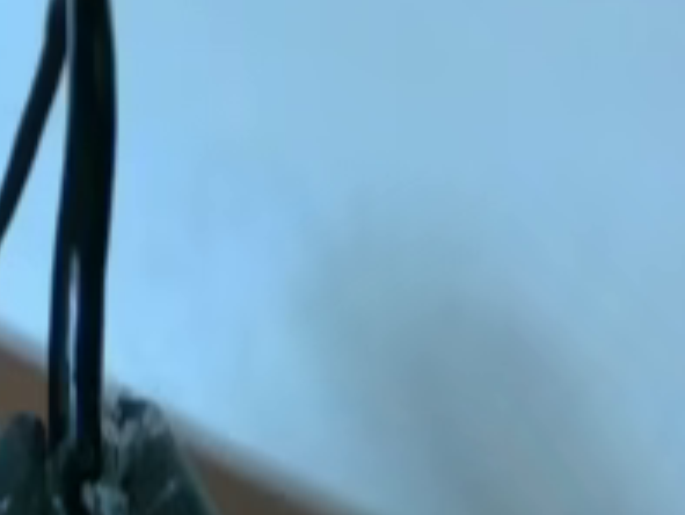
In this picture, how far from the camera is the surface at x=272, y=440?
562 mm

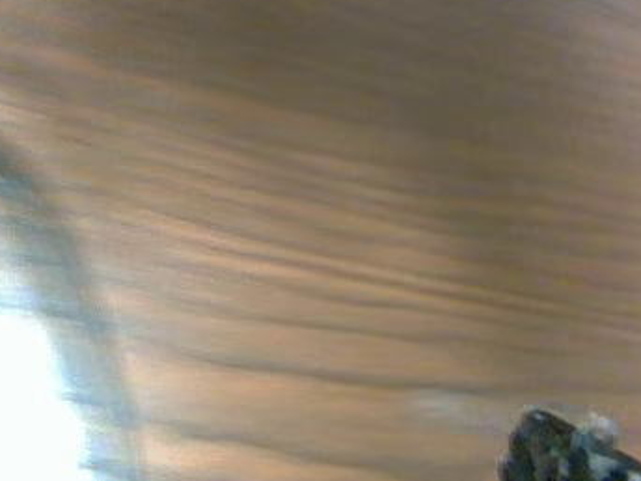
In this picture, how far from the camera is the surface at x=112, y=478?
182 mm

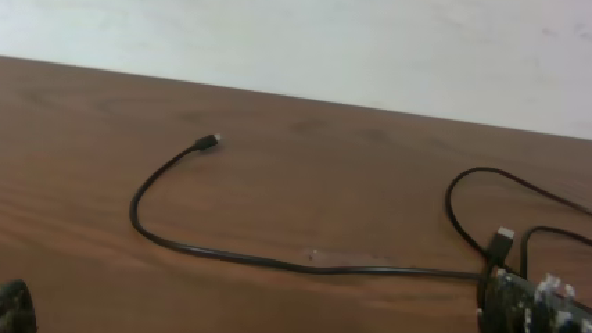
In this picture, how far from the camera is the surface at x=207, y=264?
331 mm

